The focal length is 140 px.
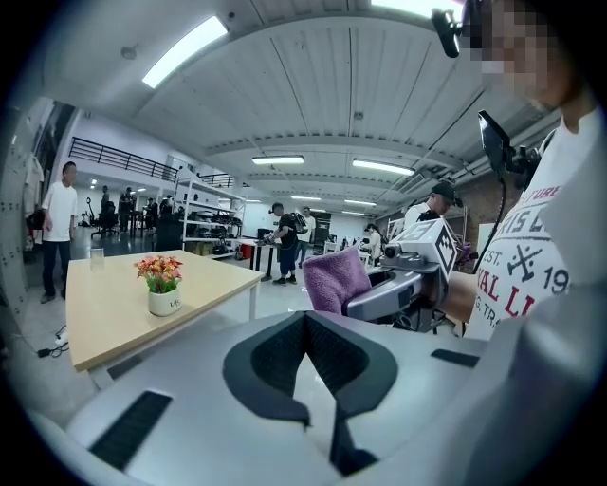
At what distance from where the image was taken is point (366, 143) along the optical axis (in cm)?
205.3

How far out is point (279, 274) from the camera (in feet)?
10.457

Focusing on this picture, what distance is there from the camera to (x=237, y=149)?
8.673ft

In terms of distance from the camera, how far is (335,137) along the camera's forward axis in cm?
217.2

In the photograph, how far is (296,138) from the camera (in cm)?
233.3

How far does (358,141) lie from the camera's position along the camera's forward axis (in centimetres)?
208.1
